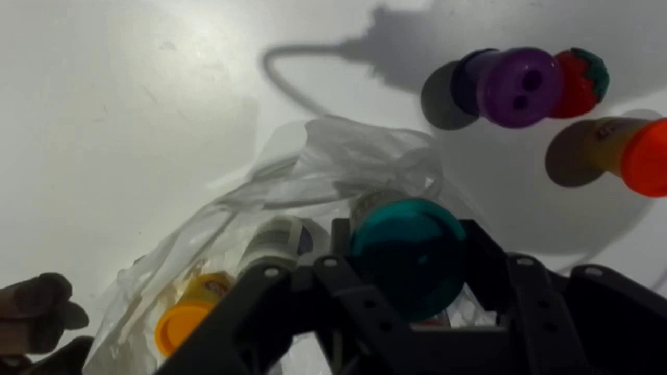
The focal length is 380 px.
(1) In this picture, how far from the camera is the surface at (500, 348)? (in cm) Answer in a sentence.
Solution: Along the camera's viewing axis, the surface at (500, 348) is 9.0 cm out.
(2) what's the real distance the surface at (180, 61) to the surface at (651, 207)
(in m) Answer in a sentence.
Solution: The Euclidean distance from the surface at (180, 61) to the surface at (651, 207) measures 0.377 m.
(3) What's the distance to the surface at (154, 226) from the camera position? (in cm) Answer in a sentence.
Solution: Along the camera's viewing axis, the surface at (154, 226) is 29.3 cm out.
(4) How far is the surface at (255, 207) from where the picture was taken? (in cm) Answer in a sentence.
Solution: Measured from the camera, the surface at (255, 207) is 23.6 cm away.
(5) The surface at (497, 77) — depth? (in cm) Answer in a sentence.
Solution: The surface at (497, 77) sits 21.0 cm from the camera.
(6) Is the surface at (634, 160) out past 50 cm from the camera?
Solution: No.
